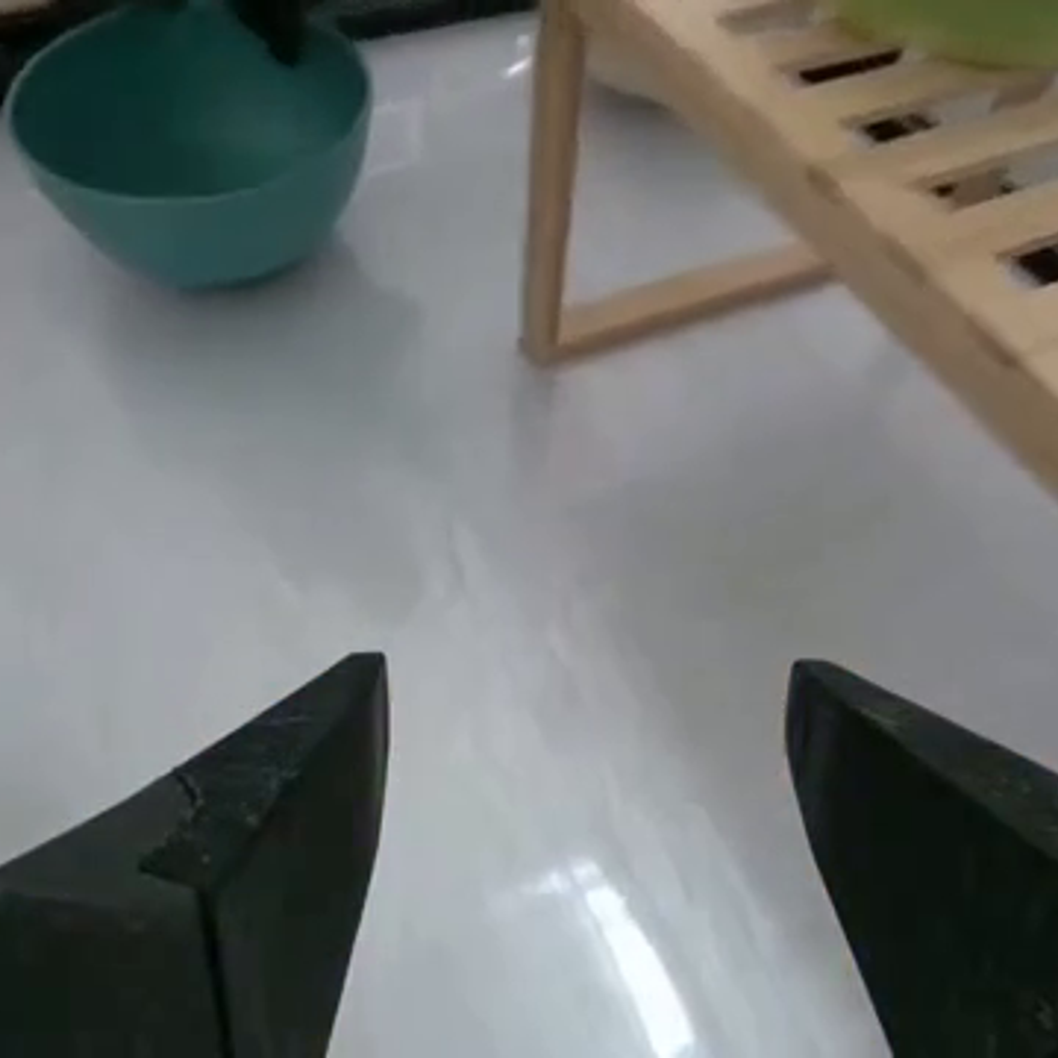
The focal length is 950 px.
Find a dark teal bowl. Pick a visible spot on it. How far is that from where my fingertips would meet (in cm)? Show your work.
Where the fingertips would meet: pixel (595, 695), depth ≈ 10.9 cm
Dark teal bowl: pixel (189, 142), depth ≈ 46.6 cm
Ahead = object depth − fingertip depth = 46.6 − 10.9 = 35.7 cm
Right of the fingertips ≈ -16.5 cm
Down from the fingertips ≈ -21.1 cm
Total distance = √(ahead² + right² + down²) = √(35.7² + (-16.5)² + (-21.1)²) = 44.6 cm
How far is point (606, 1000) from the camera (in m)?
0.276
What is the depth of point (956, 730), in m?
0.083
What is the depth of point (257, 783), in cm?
7.3
